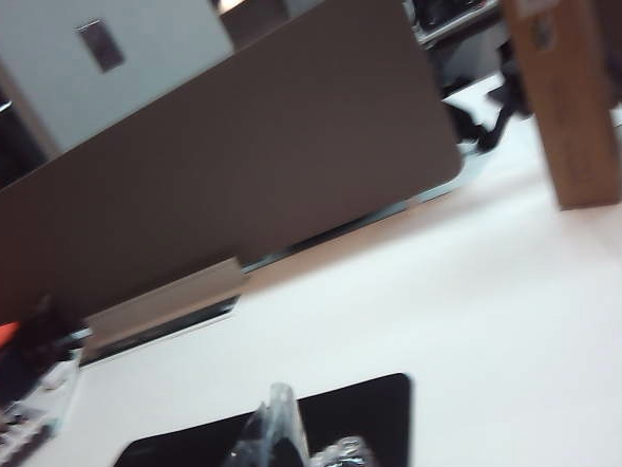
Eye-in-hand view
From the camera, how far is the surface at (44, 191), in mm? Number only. 900
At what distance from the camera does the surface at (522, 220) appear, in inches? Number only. 23.2
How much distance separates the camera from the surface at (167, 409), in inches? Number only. 24.1
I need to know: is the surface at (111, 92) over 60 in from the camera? yes
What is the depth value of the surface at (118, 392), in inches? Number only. 28.6
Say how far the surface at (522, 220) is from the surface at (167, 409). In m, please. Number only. 0.502
